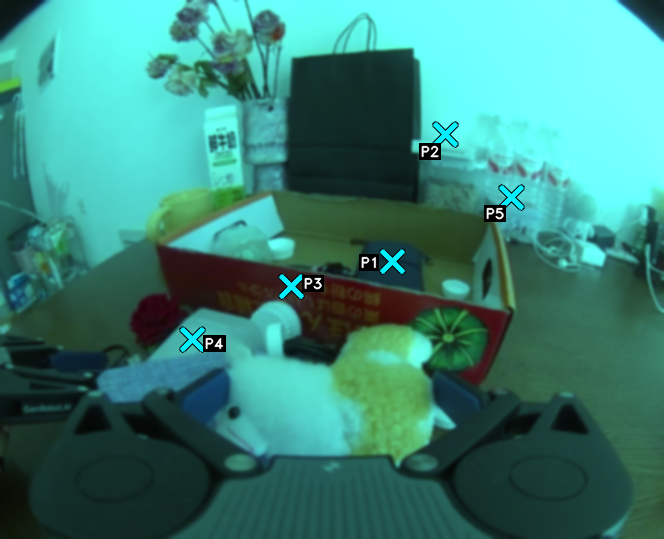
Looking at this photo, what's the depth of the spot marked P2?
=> 0.543 m
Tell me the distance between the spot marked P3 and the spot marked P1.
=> 0.134 m
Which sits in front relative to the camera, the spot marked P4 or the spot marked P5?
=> the spot marked P4
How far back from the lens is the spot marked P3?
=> 0.228 m
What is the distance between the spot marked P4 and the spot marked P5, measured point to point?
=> 0.583 m
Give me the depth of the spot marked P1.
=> 0.319 m
